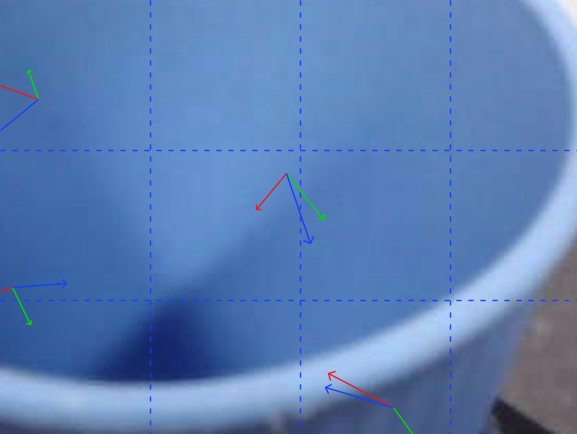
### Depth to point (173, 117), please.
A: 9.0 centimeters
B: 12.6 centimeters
B: 12.6 centimeters

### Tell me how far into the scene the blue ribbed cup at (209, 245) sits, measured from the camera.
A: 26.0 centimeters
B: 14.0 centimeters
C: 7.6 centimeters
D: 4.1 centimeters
B: 14.0 centimeters

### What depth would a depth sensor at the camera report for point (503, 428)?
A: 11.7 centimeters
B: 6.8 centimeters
A: 11.7 centimeters

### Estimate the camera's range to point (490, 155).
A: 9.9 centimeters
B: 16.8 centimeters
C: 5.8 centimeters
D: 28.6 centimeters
A: 9.9 centimeters

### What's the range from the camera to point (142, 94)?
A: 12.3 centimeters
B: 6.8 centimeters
A: 12.3 centimeters

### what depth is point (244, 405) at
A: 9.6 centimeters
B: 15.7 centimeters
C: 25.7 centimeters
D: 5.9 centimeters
D: 5.9 centimeters

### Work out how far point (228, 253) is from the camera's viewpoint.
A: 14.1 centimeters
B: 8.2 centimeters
A: 14.1 centimeters

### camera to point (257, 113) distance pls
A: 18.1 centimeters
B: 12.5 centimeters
B: 12.5 centimeters

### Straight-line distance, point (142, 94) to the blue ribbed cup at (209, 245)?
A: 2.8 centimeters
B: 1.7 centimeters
A: 2.8 centimeters

